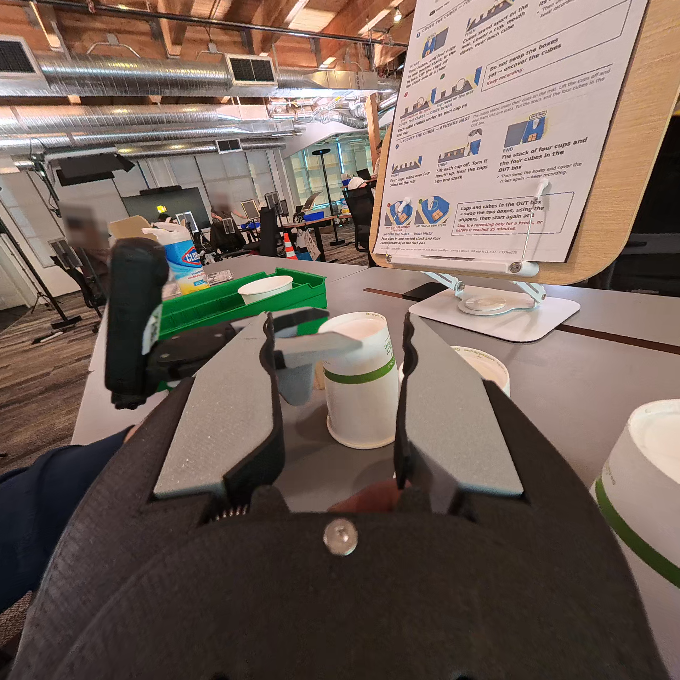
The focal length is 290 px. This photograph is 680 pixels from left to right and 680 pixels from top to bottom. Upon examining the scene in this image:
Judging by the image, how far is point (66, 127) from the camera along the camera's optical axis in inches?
177.09

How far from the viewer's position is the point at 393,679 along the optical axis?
36 mm

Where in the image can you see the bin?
(265, 289)

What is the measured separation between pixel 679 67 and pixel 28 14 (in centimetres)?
556.9

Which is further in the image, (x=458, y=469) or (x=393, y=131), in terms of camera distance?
(x=393, y=131)

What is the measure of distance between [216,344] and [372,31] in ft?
21.936

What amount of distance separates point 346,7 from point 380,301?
6.007m

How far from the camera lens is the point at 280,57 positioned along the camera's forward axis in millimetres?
4674

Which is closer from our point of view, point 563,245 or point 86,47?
point 563,245

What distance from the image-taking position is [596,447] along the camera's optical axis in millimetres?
229

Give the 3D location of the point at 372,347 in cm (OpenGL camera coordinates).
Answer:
(2.7, -0.6, -23.7)

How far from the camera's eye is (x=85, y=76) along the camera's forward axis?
3.134 m

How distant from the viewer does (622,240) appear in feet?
0.851

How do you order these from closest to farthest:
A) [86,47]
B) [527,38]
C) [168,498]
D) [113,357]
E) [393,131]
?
[168,498], [113,357], [527,38], [393,131], [86,47]

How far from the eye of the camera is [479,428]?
75 millimetres

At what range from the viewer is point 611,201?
0.862 ft

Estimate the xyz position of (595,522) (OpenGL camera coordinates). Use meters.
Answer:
(0.050, -0.036, -0.056)

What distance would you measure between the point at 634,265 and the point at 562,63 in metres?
1.431
